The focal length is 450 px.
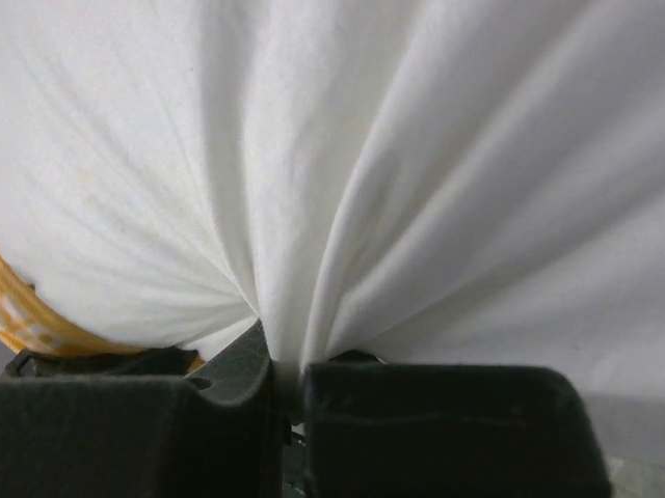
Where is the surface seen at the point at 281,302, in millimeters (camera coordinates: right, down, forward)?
(-11, 12, 97)

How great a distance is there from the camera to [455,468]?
0.097ft

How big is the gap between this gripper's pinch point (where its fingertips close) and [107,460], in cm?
12.0

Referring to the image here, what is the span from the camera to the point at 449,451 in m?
0.030

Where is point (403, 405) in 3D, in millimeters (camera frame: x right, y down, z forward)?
(5, 11, 32)

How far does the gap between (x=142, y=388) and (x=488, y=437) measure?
2.5 centimetres

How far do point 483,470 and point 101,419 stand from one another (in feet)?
0.087

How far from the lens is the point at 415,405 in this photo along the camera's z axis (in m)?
0.032

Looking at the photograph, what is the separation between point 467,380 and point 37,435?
0.100 feet

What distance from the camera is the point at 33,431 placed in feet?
0.101

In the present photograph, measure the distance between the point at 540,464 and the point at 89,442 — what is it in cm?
3.0

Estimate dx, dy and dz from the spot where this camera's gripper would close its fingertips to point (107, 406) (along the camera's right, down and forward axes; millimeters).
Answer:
(-8, -7, -117)

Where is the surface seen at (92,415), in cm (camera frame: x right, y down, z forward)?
(-1.7, 1.2, 3.2)

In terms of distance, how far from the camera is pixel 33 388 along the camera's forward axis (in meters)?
0.033

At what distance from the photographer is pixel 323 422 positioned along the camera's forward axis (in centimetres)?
3.2

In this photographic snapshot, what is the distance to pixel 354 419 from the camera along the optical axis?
1.25 inches

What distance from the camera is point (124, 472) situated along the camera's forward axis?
0.029m

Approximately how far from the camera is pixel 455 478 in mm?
29
